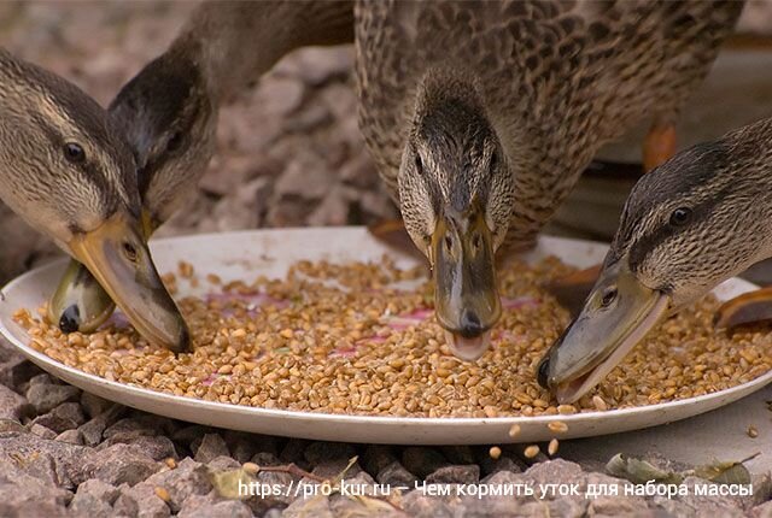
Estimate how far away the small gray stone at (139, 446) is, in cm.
277.1
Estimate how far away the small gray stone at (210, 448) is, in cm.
274.6
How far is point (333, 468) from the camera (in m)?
2.660
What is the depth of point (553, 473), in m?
2.463
